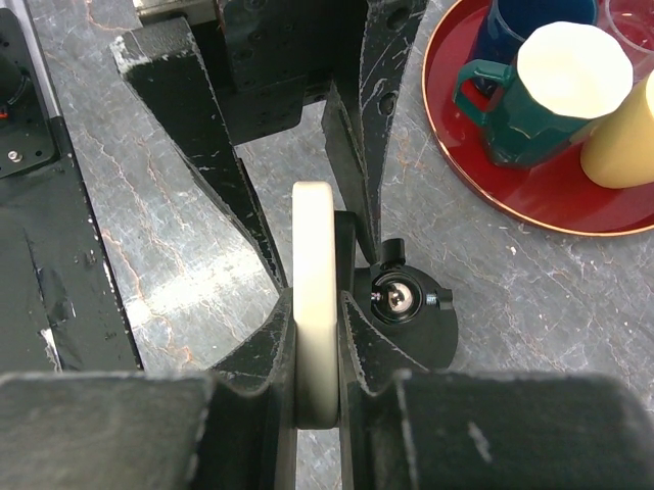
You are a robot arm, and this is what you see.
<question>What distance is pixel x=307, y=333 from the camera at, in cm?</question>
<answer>Maybe 10.5 centimetres.</answer>
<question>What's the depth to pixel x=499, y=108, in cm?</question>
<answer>Approximately 33.0 centimetres.</answer>
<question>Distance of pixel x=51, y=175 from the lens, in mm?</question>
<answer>Its depth is about 389 millimetres.</answer>
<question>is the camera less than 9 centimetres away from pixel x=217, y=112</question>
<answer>No</answer>
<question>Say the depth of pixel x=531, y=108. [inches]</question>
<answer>I'd say 11.5 inches.</answer>
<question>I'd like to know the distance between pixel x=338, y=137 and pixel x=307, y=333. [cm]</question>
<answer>~10.2 centimetres</answer>
